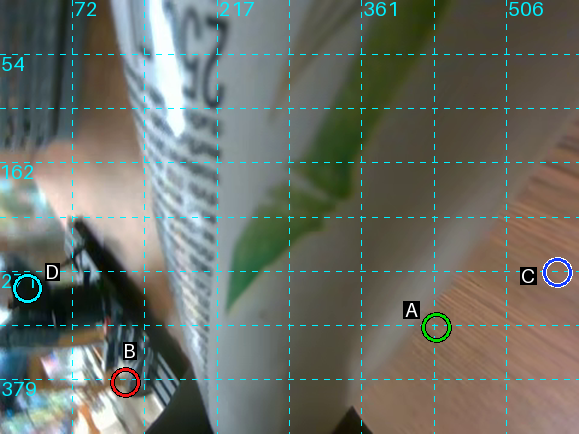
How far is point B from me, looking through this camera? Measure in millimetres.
512 millimeters.
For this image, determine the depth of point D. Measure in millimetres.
434 millimeters.
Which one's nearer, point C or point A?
Point C.
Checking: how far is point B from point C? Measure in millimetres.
511 millimeters.
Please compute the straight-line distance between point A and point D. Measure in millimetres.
441 millimeters.
